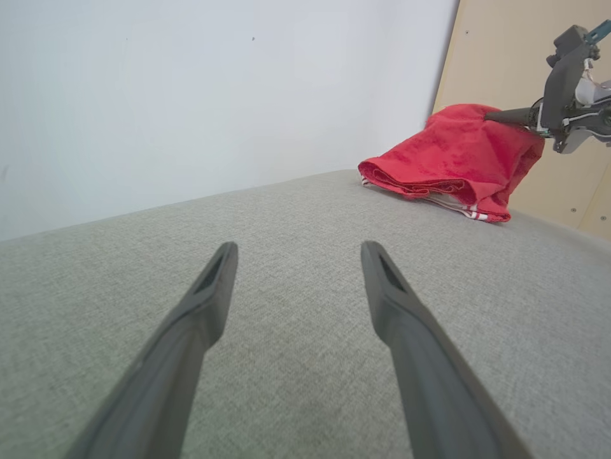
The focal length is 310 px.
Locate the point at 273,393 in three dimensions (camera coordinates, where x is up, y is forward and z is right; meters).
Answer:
(-0.062, 0.120, -0.012)

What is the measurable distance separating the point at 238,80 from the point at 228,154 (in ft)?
0.428

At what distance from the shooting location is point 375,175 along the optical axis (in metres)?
0.442

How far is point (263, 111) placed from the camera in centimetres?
59.7

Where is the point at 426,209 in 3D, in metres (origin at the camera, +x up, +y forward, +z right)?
(0.024, 0.383, 0.145)

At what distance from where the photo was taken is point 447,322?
176mm

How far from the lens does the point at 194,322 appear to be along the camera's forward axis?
0.245ft

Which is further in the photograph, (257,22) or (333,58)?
(333,58)

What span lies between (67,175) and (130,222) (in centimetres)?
21.4

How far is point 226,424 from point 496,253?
26.0 cm

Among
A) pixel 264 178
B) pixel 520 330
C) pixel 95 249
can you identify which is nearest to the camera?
pixel 520 330

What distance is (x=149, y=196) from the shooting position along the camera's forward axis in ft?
1.611

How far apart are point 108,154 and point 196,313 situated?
450 millimetres

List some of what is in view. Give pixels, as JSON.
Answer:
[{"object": "garment", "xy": [454, 160]}]

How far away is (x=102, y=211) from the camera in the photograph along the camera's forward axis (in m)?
0.446

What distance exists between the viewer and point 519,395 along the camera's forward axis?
0.443 feet

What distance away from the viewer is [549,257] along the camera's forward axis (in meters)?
0.282

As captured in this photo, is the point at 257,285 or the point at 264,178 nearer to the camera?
the point at 257,285
